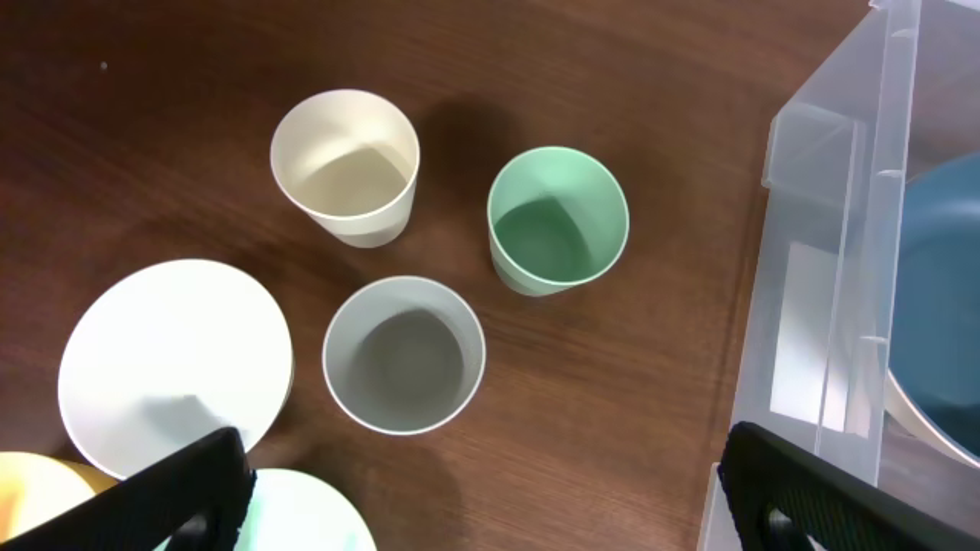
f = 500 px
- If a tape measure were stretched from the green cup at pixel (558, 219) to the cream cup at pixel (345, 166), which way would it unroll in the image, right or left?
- left
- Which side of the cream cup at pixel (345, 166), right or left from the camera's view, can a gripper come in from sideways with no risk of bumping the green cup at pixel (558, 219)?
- left
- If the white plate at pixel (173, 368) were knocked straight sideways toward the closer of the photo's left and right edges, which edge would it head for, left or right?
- left
